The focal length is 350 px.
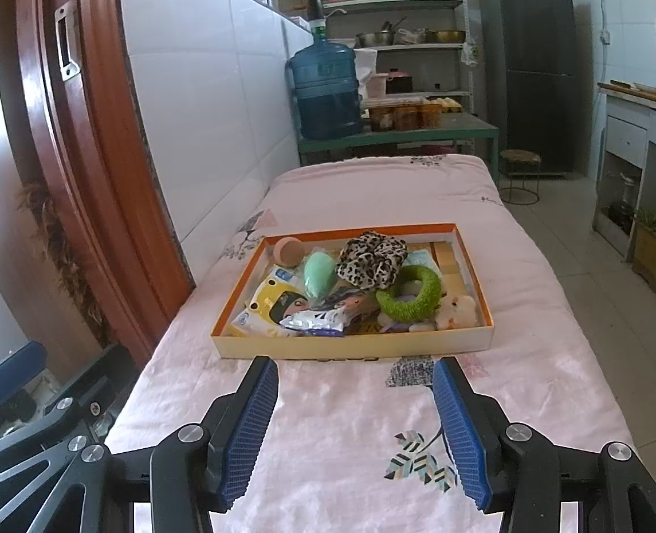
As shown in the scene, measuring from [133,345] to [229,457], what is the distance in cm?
55.3

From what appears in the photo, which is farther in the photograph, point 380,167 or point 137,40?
point 380,167

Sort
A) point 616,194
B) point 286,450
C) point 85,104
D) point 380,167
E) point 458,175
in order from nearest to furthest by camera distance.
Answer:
point 286,450
point 85,104
point 458,175
point 380,167
point 616,194

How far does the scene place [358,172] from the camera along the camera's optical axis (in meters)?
0.85

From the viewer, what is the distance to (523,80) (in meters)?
1.81

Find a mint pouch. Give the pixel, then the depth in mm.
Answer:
(320, 273), 409 mm

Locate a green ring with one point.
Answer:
(411, 294)

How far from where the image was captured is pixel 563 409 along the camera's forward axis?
0.25 meters

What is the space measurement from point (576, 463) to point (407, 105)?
1.42 meters

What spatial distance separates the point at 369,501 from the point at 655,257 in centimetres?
146.0

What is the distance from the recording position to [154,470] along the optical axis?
6.4cm

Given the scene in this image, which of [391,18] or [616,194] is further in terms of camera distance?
[391,18]

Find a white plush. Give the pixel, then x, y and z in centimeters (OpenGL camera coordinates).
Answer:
[456,311], at (13.1, -4.6, -34.1)

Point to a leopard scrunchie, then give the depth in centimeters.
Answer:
(372, 258), 38.9 centimeters

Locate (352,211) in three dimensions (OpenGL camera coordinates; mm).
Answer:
(46, 106, -681)

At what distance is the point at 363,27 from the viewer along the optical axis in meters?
2.11

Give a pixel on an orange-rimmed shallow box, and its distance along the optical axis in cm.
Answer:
(353, 348), 34.7 cm

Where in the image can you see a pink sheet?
(353, 482)

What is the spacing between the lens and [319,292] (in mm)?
402

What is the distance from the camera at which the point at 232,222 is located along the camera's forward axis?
28.57 inches

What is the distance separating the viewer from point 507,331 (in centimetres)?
34.6

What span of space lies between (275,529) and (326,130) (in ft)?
4.60

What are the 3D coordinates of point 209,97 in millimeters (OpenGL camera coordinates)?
(-242, 334, -622)
